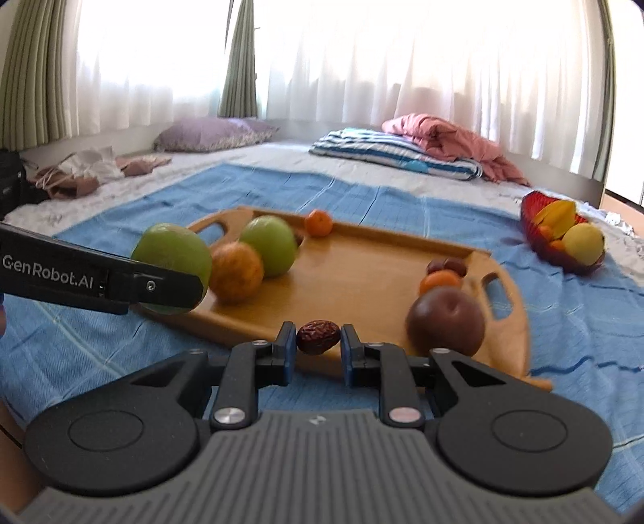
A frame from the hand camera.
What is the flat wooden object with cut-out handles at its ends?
A serving tray

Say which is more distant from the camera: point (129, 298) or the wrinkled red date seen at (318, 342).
The wrinkled red date seen at (318, 342)

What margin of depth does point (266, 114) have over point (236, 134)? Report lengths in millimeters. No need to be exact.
Around 318 mm

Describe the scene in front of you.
You are holding a small, wrinkled, dark reddish-brown fruit between your gripper's fingertips, above a bed with a blue cover. In front of you is a wooden tray with green, orange and dark purplish-brown fruit on it, and a red basket of fruit sits to the right. Behind them are pillows, folded fabric and bright windows with sheer curtains.

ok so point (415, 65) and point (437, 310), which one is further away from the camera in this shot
Point (415, 65)

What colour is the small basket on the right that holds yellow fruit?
Red

